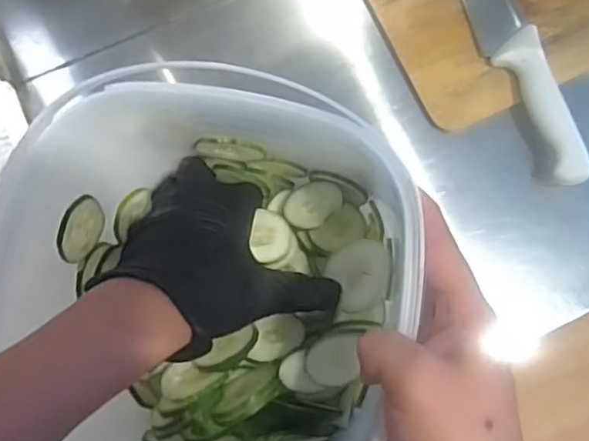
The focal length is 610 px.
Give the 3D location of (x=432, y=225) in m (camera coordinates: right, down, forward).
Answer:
(0.070, 0.002, 0.307)

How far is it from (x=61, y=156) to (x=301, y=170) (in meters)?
0.17

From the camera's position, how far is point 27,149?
33.8 cm

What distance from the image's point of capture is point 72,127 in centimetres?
34.8

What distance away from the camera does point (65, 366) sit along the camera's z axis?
0.29 meters

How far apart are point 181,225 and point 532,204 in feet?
2.65

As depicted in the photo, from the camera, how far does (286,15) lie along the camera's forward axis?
0.54 meters

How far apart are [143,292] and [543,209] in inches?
33.75

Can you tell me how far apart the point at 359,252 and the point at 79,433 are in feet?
0.67

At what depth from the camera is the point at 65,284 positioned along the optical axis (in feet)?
1.30

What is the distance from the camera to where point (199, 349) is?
13.37 inches

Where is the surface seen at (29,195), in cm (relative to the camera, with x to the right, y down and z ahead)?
(-14.6, -1.5, 35.2)

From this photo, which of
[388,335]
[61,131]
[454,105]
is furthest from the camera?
[454,105]

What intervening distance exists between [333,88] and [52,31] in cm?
25.0

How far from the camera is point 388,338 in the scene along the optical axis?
0.930 ft

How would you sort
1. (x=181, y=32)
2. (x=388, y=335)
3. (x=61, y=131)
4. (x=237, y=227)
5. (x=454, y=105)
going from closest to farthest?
1. (x=388, y=335)
2. (x=61, y=131)
3. (x=237, y=227)
4. (x=454, y=105)
5. (x=181, y=32)

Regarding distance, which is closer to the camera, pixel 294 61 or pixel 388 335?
pixel 388 335

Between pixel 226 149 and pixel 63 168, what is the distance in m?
0.11

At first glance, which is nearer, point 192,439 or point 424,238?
point 424,238

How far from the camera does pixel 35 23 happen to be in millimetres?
526

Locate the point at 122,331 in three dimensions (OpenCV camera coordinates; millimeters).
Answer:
(-82, 53, 310)

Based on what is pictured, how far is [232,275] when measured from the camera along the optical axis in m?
0.37

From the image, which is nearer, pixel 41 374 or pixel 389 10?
pixel 41 374
